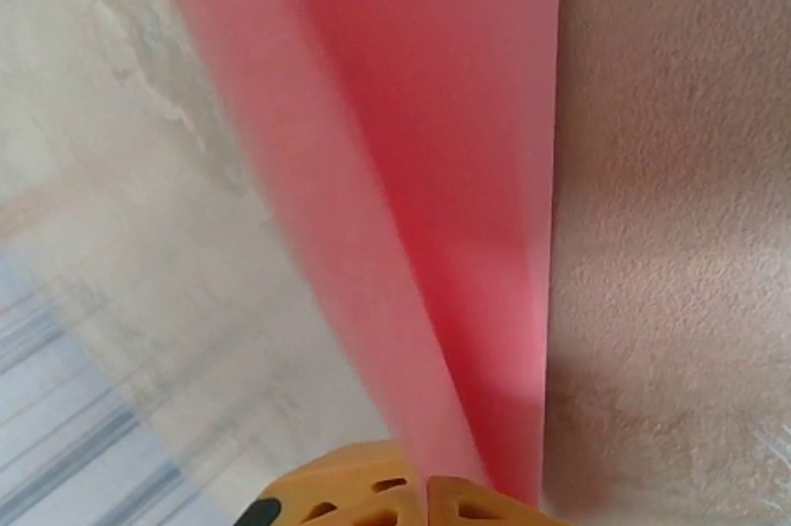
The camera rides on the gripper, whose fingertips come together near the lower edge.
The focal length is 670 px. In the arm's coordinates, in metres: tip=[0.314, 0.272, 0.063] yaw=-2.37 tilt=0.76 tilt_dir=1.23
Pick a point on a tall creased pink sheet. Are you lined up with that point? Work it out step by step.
Tall creased pink sheet: at (369, 7)
Going straight down, the gripper lands at: (615, 310)
Offset right in the picture ~ -0.056 m
Offset up in the picture ~ 0.041 m
Picture right, in the arm's axes = (cos(yaw), sin(yaw)) = (cos(-2.37), sin(-2.37)) = (-0.717, -0.697)
Picture up, in the arm's axes = (-sin(yaw), cos(yaw)) = (0.697, -0.717)
Move = offset right * picture right + offset up * picture up = -0.056 * (-0.717, -0.697) + 0.041 * (0.697, -0.717) = (0.069, 0.010) m
New position = tip + move = (0.314, 0.272) + (0.069, 0.010) = (0.383, 0.282) m
Distance to move = sqrt(0.069**2 + 0.010**2) = 0.070 m
Lined up (within 0.02 m)? 0.070 >= 0.02, so no
